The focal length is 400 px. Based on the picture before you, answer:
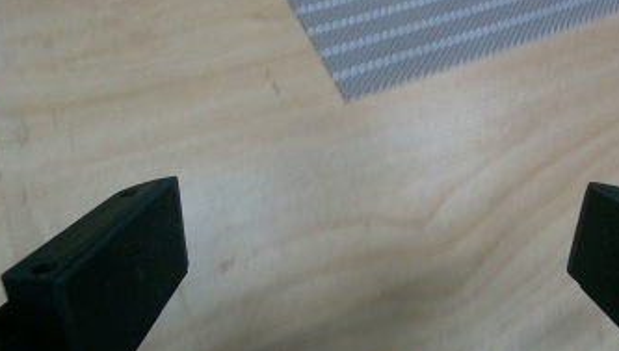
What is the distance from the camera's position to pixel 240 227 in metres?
0.138

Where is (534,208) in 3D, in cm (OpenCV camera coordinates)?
(8.2, 1.2, 14.1)

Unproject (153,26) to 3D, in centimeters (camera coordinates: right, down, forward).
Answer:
(-6.5, -6.2, 17.4)

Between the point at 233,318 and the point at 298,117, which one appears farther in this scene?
the point at 298,117

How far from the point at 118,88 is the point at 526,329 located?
0.170 meters

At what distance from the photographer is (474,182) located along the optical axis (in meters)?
0.145

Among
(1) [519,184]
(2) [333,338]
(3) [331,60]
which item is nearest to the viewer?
(2) [333,338]

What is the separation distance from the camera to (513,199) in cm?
14.2

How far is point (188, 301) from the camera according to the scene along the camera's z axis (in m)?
0.129

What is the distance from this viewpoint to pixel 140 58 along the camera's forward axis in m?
0.167

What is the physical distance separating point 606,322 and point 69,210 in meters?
0.182

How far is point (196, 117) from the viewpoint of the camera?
15.6 centimetres

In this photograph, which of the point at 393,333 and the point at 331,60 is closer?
the point at 393,333

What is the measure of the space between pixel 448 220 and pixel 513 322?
39 millimetres

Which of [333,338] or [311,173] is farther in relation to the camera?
[311,173]

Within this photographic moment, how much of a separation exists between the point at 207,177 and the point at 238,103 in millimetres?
33

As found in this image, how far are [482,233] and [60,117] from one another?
0.159 meters

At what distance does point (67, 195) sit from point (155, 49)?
0.219 ft

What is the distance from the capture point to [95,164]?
148 millimetres

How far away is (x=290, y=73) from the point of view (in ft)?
0.541

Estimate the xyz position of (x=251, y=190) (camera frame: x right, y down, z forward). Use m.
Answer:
(-0.020, 0.005, 0.144)

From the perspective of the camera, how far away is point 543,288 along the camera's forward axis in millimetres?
129

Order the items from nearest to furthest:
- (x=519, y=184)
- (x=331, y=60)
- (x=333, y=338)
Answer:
(x=333, y=338)
(x=519, y=184)
(x=331, y=60)
